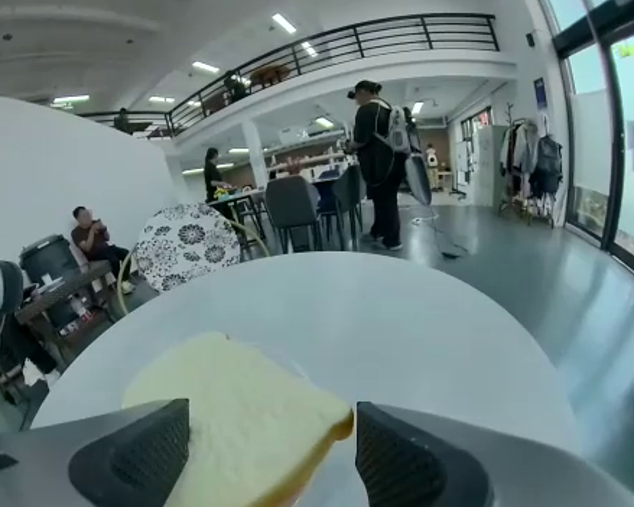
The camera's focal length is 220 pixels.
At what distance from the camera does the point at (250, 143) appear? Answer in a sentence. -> The point at (250, 143) has a depth from the camera of 4170 mm.
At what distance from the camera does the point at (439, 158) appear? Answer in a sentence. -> The point at (439, 158) has a depth from the camera of 5593 mm.
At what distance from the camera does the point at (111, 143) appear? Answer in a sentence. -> The point at (111, 143) has a depth from the camera of 2351 mm.
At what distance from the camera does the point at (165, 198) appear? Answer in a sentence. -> The point at (165, 198) has a depth from the camera of 3420 mm.
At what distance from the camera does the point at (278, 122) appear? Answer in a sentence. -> The point at (278, 122) has a depth from the camera of 4717 mm.
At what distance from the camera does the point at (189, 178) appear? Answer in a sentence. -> The point at (189, 178) has a depth from the camera of 5011 mm.
